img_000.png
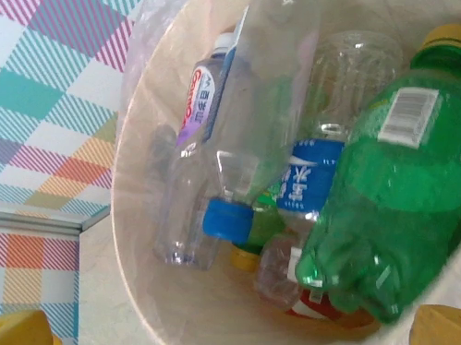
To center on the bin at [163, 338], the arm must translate left.
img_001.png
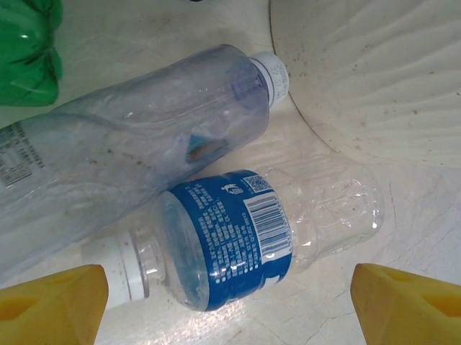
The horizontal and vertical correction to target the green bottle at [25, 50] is 7.2 cm left and 6.8 cm up.
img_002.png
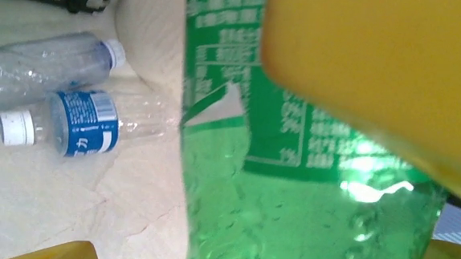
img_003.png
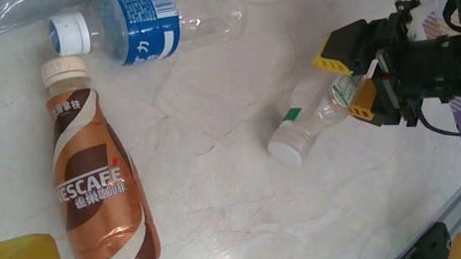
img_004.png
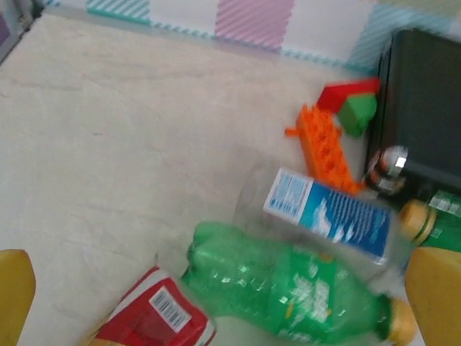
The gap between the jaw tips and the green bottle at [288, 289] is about 16.4 cm.
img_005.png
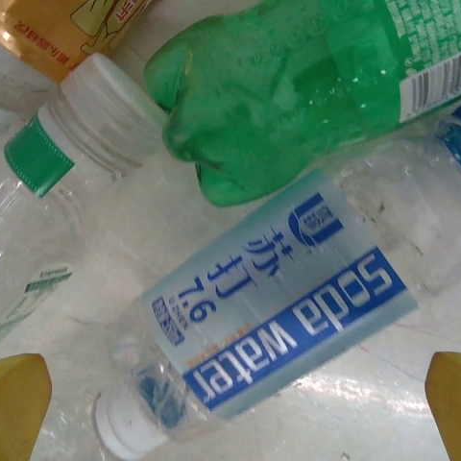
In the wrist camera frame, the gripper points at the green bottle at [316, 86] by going up.
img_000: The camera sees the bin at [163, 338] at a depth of 21.3 cm.
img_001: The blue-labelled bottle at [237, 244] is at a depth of 11.8 cm.
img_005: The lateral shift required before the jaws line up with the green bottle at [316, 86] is 2.3 cm right.
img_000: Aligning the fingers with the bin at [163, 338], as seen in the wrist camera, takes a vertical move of 10.0 cm down.
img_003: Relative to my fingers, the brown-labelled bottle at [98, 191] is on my left.
